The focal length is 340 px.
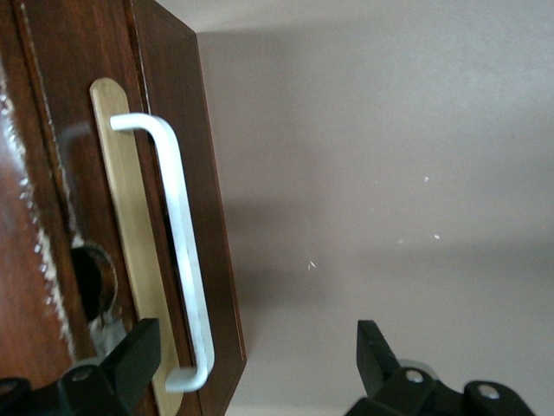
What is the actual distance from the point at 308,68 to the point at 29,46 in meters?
0.221

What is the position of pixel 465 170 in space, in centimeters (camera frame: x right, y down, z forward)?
(16.6, -3.7, 29.8)

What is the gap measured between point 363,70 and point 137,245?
0.238m

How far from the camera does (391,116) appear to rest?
300 millimetres

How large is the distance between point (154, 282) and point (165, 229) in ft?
0.119

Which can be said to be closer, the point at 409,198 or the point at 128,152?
the point at 128,152

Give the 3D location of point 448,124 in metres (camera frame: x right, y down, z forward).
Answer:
(0.149, -0.077, 0.293)

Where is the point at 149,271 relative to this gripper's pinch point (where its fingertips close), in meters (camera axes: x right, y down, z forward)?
(-0.067, -0.027, 0.033)

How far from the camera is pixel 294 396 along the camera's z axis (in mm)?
375

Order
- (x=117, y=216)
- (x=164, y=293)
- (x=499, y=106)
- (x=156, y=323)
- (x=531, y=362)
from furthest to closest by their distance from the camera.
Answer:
(x=531, y=362), (x=499, y=106), (x=164, y=293), (x=117, y=216), (x=156, y=323)

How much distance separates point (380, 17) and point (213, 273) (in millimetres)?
268

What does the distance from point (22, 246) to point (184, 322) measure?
0.119m

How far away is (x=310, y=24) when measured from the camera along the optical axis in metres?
0.298

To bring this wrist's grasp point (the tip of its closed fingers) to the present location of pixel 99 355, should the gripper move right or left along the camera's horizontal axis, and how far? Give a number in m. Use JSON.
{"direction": "left", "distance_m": 0.075}

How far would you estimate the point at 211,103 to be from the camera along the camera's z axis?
1.074ft

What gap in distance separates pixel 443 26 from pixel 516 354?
0.310 metres

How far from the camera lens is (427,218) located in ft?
1.023

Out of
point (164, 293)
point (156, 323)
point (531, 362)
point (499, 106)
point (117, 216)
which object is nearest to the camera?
point (156, 323)

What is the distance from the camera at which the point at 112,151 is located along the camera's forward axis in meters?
0.178

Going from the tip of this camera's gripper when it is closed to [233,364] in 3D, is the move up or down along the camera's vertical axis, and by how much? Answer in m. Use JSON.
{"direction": "down", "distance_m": 0.090}

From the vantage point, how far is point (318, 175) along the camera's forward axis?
32.2 centimetres

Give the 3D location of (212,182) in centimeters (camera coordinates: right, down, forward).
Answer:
(-6.5, -2.8, 32.5)

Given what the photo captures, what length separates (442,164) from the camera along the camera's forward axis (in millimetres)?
300

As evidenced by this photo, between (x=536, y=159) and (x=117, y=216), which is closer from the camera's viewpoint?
(x=117, y=216)

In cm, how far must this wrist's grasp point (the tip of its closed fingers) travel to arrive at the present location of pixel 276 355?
22.6

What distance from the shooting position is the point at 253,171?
1.091 feet

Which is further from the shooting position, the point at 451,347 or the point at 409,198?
the point at 451,347
